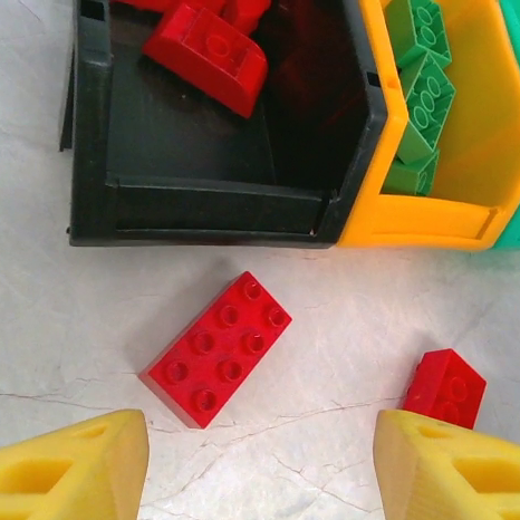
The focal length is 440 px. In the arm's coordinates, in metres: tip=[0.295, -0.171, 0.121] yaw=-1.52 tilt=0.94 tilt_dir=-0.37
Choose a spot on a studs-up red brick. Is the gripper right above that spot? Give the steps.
Studs-up red brick: at (209, 362)
Where the gripper would land: (136, 437)
Gap right in the picture: about 0.020 m
Gap up in the picture: about 0.029 m
Picture right, in the arm's axes = (cos(yaw), sin(yaw)) = (cos(-1.52), sin(-1.52)) = (0.051, -0.999)
Picture up, in the arm's axes = (-sin(yaw), cos(yaw)) = (0.999, 0.051)
Move = gap right * picture right + gap up * picture up = 0.020 * (0.051, -0.999) + 0.029 * (0.999, 0.051) = (0.030, -0.019) m
New position = tip + move = (0.295, -0.171) + (0.030, -0.019) = (0.325, -0.190) m
Length of the move = sqrt(0.030^2 + (-0.019)^2) = 0.036 m
Lined up (within 0.02 m)? 0.036 >= 0.02, so no
